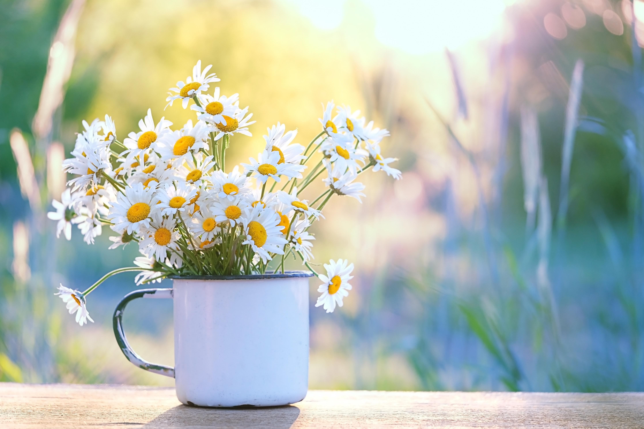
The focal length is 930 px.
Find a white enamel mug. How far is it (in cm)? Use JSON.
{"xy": [233, 339], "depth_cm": 56.4}
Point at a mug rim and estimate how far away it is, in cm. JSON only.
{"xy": [248, 276], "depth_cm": 56.4}
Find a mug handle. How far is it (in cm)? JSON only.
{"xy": [122, 333], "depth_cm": 60.8}
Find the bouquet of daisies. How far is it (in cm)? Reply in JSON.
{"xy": [210, 197], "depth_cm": 55.4}
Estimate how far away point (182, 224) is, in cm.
55.8
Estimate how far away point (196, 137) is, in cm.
55.7
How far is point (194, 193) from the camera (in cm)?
54.9
